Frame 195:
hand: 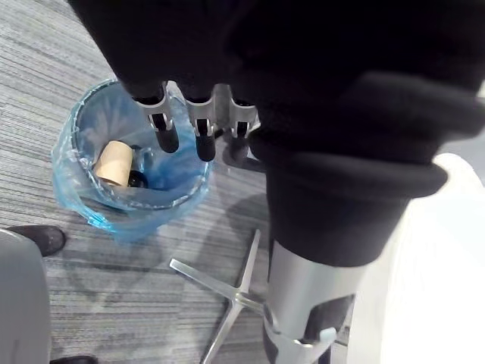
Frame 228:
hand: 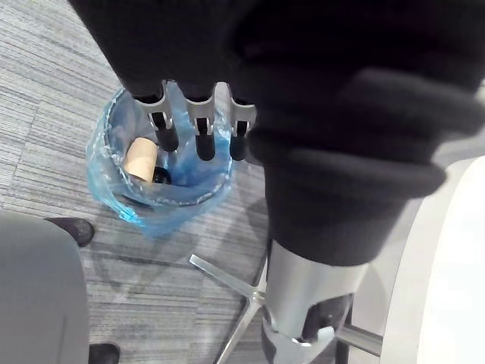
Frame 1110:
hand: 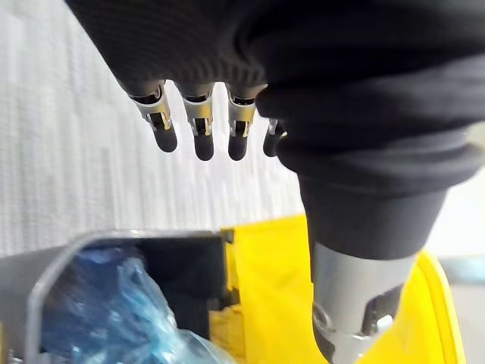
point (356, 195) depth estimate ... 2.4 inches
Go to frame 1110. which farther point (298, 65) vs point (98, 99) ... point (98, 99)
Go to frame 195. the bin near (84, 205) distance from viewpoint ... 12.3 inches
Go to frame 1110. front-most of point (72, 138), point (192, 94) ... point (192, 94)
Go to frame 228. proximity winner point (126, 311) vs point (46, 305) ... point (46, 305)
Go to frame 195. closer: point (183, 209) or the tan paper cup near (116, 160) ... point (183, 209)
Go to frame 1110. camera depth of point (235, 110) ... 5.5 inches
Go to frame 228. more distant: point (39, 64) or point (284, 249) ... point (39, 64)
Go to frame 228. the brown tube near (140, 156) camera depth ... 21.0 inches
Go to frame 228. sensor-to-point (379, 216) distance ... 1.9 inches
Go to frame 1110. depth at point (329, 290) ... 3.5 inches
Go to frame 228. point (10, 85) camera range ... 18.0 inches
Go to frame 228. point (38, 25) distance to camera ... 19.2 inches
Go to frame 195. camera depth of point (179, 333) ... 23.7 inches
